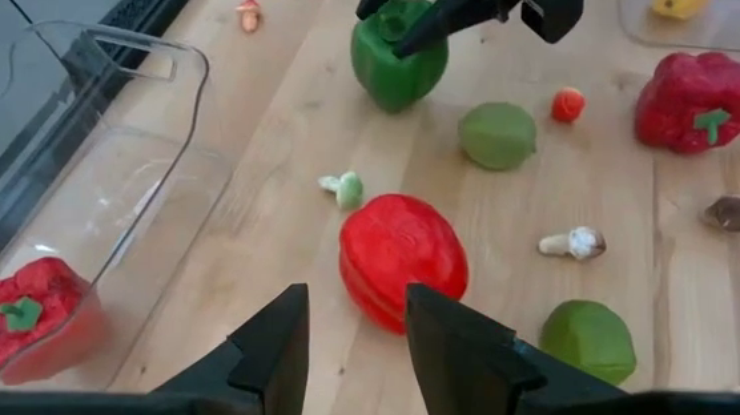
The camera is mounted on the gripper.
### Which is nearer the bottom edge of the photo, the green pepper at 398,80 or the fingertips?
the fingertips

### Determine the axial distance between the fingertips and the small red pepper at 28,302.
approx. 5.0 inches

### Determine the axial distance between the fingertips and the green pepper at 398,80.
approx. 10.3 inches

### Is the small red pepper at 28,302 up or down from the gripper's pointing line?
down

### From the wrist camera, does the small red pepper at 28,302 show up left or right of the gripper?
left

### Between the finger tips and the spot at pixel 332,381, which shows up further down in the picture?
the spot at pixel 332,381

